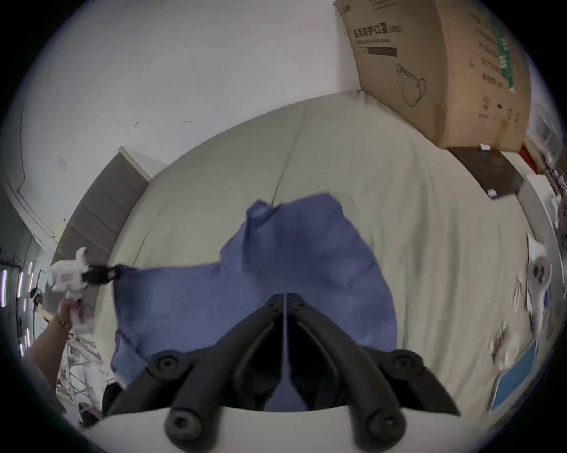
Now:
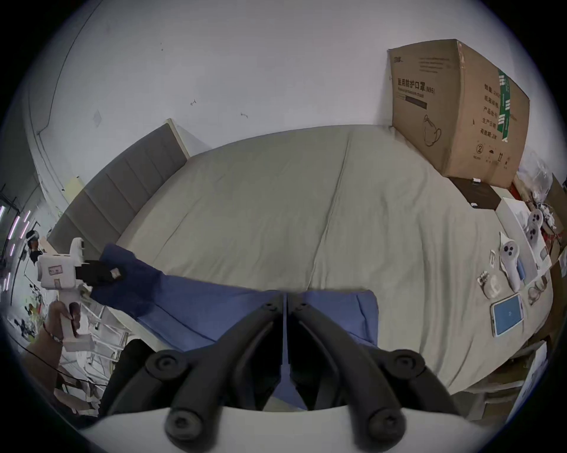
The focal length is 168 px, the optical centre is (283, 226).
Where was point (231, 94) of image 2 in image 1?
[168, 103]
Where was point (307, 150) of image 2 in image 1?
[249, 147]
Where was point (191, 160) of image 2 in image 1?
[152, 182]
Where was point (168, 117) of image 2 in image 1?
[119, 146]
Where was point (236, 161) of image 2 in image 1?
[180, 180]
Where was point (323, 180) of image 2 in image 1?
[256, 194]
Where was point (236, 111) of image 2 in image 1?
[178, 120]
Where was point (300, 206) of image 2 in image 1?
[222, 246]
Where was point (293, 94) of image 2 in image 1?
[231, 82]
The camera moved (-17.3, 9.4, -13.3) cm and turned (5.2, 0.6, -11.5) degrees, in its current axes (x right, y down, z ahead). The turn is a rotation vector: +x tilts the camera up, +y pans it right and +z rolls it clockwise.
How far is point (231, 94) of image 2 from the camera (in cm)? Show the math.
Match in image 1: (168, 103)
Lens distortion: too large to triangulate
Depth ≈ 80.0 cm
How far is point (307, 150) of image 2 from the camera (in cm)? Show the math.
Match in image 1: (249, 147)
Lens distortion: too large to triangulate
Depth ≈ 66.2 cm
